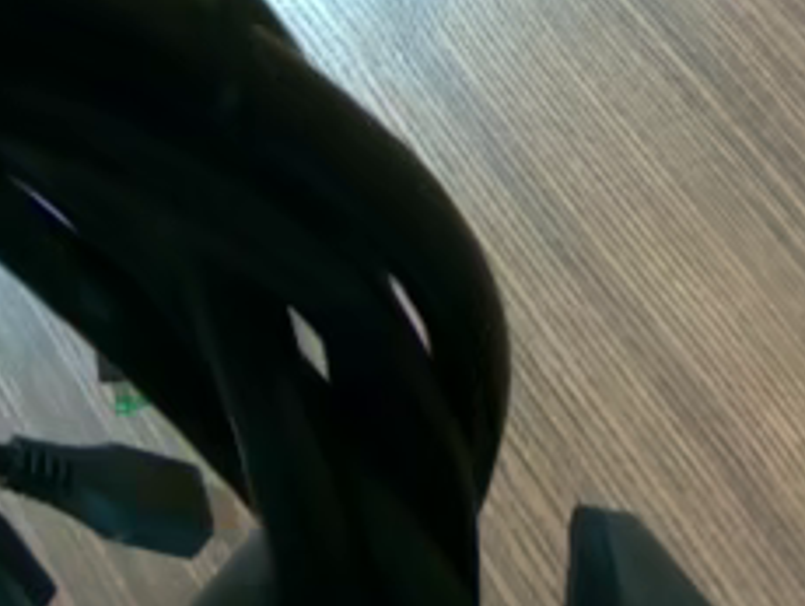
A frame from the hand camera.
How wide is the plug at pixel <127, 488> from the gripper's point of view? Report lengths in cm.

1.9 centimeters

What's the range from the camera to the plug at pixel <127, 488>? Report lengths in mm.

247 millimeters

